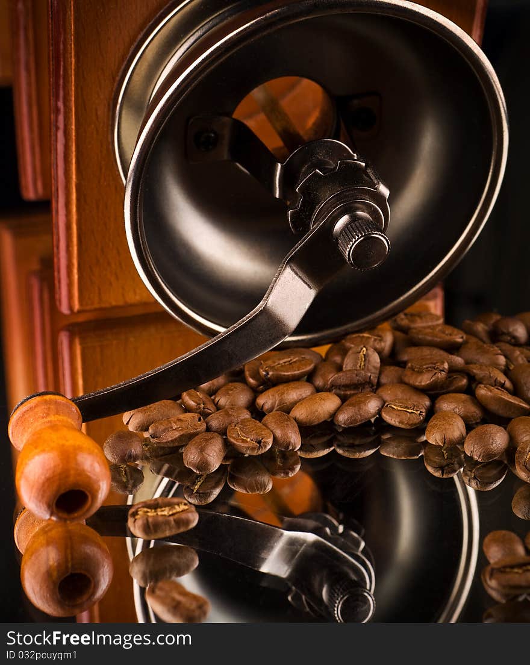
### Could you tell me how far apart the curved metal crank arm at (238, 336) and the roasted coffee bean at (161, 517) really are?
around 4.1 centimetres

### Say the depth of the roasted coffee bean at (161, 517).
around 23.0 centimetres

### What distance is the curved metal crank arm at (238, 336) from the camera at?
around 25.6 centimetres

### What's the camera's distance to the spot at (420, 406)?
around 26.3 centimetres

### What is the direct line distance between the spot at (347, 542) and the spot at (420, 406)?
around 4.3 centimetres

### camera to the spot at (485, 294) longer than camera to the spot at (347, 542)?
yes

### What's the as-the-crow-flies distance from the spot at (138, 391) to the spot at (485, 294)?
around 11.9 centimetres

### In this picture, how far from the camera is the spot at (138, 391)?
around 25.4 centimetres

